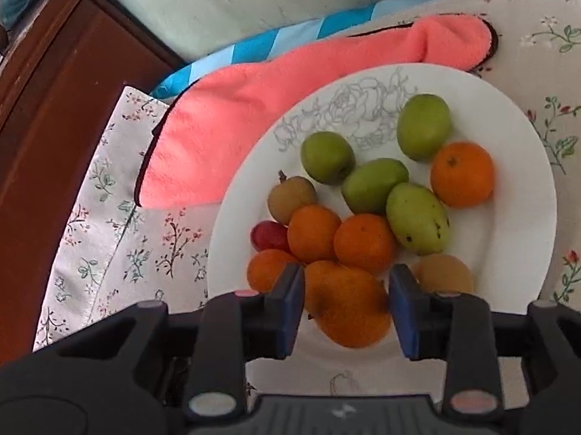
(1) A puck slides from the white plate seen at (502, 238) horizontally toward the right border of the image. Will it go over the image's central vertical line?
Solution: No
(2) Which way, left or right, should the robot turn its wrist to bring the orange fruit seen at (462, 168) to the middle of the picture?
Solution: Right
